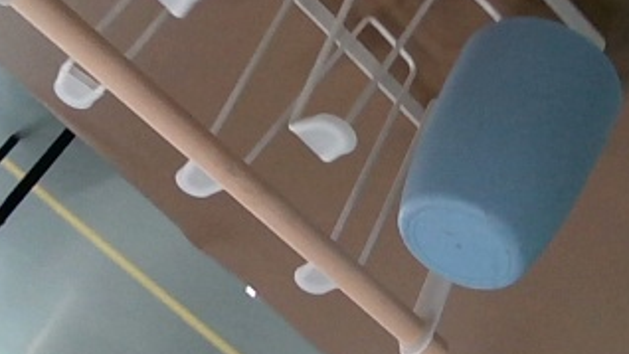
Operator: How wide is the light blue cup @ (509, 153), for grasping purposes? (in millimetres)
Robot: 68 mm
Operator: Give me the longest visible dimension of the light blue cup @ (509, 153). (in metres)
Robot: 0.114 m
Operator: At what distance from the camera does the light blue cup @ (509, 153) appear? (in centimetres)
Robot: 28.8 cm
